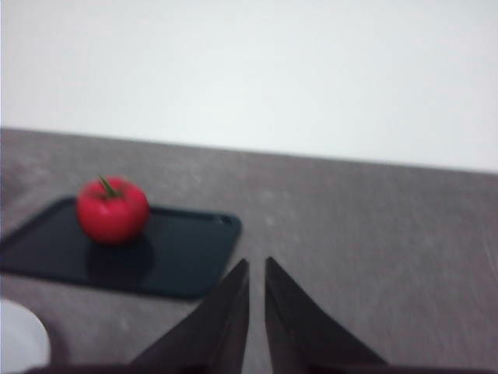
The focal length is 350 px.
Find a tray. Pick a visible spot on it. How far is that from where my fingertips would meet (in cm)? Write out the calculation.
Where the fingertips would meet: pixel (257, 270), depth ≈ 12.3 cm
Tray: pixel (179, 253), depth ≈ 41.0 cm
Ahead = object depth - fingertip depth = 41.0 - 12.3 = 28.7 cm
Right of the fingertips ≈ -9.0 cm
Down from the fingertips ≈ 5.0 cm
Total distance = √(ahead² + right² + down²) = √(28.7² + (-9.0)² + 5.0²) = 30.5 cm
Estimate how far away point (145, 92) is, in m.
0.73
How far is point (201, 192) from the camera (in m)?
0.56
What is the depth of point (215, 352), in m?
0.07
